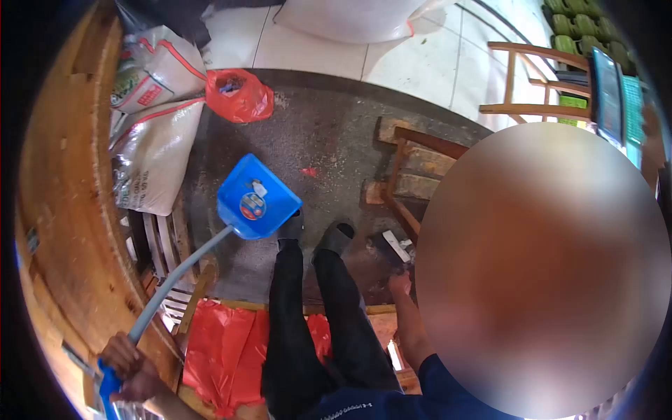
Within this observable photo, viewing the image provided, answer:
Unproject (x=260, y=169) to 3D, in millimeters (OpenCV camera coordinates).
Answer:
(-282, -163, 680)

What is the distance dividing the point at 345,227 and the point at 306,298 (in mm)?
503

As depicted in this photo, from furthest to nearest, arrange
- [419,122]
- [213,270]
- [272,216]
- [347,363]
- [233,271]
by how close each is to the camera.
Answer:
[233,271], [213,270], [419,122], [272,216], [347,363]

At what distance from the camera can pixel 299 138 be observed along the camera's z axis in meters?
0.780

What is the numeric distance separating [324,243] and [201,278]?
2.045 feet

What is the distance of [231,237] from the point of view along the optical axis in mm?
929

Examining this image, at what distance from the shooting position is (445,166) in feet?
2.427

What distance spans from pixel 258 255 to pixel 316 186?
0.455m

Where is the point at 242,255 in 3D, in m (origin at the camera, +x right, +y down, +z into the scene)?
(-0.503, 0.184, 0.975)

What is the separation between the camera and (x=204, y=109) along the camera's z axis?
2.164ft

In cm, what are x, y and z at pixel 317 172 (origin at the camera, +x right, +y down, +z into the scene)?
(-10.9, -18.6, 85.7)

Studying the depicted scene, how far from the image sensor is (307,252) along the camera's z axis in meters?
1.014

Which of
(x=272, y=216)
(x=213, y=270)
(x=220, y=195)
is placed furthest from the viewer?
(x=213, y=270)

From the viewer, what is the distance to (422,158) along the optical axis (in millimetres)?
710

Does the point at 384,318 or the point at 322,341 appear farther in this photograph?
the point at 384,318

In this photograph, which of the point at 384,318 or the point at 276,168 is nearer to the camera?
the point at 276,168

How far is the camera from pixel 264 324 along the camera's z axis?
2.121 feet

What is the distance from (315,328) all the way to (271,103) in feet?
2.720

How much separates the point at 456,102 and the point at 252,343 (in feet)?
4.016

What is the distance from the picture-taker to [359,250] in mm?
1029

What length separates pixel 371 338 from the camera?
515 millimetres

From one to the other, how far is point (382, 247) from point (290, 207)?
531 millimetres

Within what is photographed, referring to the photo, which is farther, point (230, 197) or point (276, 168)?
point (276, 168)
